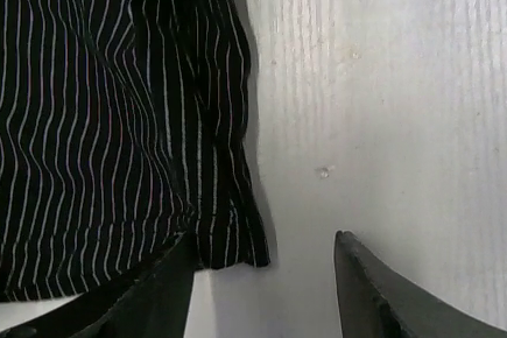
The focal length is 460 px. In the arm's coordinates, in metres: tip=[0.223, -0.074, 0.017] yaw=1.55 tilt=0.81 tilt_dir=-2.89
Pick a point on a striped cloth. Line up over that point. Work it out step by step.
Striped cloth: at (82, 49)
Going straight down, the gripper lands at: (275, 233)
Error right in the picture ≈ -0.070 m
Error up in the picture ≈ 0.065 m
Picture right, in the arm's axes = (cos(yaw), sin(yaw)) = (cos(1.55), sin(1.55)) = (0.021, 1.000)
Picture up, in the arm's axes = (-sin(yaw), cos(yaw)) = (-1.000, 0.021)
Move = error right * picture right + error up * picture up = -0.070 * (0.021, 1.000) + 0.065 * (-1.000, 0.021) = (-0.066, -0.069) m
Target = tip + move = (0.223, -0.074) + (-0.066, -0.069) = (0.157, -0.143) m
Length of the move = sqrt((-0.066)^2 + (-0.069)^2) = 0.095 m
Lined up already (within 0.02 m)? 0.095 >= 0.02, so no
